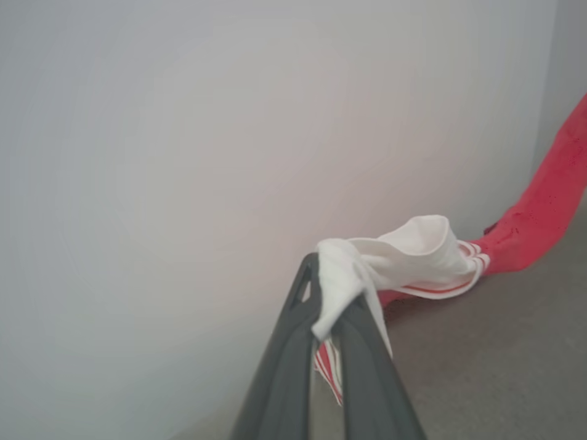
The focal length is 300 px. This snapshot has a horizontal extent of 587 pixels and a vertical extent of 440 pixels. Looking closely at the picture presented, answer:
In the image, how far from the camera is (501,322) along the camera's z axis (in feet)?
0.824

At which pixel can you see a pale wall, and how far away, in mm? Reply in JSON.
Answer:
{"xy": [183, 153], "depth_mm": 289}

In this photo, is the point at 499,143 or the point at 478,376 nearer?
the point at 478,376

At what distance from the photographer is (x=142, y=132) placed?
10.61 inches

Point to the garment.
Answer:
(547, 196)

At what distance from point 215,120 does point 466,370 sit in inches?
11.94

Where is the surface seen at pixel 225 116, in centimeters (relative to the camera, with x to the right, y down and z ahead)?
(-6.1, -9.5, 28.3)

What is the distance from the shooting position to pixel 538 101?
15.64 inches

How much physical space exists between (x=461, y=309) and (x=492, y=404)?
0.090 meters

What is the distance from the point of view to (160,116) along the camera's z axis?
0.267 meters

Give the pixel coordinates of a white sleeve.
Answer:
(424, 251)

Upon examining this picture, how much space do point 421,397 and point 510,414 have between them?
0.207 ft

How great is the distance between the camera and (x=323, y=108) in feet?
1.008

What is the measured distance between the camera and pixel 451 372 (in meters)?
0.236

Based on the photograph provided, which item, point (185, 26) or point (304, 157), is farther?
point (304, 157)

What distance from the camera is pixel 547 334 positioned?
0.225 m

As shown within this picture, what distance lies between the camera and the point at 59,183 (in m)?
0.276

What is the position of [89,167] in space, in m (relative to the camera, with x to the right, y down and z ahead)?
(-0.172, -0.045, 0.272)

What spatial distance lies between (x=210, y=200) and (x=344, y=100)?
173 millimetres
